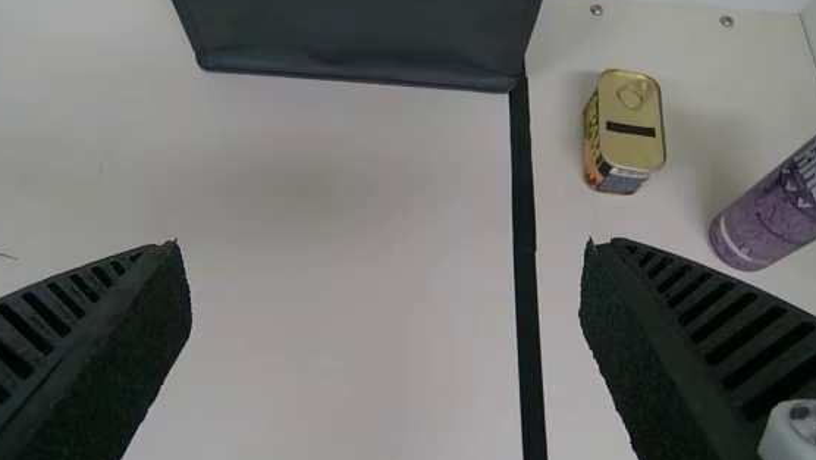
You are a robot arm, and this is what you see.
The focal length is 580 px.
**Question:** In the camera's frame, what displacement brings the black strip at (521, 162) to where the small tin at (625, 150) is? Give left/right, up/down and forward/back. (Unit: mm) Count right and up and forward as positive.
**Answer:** (+79, +6, -41)

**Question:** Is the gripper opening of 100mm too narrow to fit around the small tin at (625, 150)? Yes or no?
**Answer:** No.

